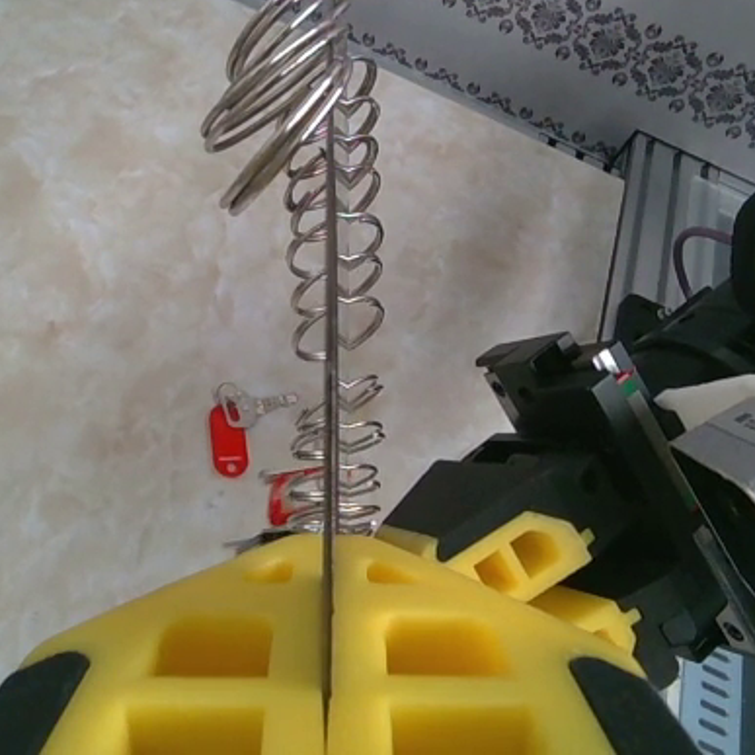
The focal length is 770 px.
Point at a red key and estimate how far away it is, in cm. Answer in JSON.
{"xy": [229, 443], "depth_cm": 48.0}
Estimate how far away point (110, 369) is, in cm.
49.2
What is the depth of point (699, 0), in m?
0.648
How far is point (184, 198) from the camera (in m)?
0.582
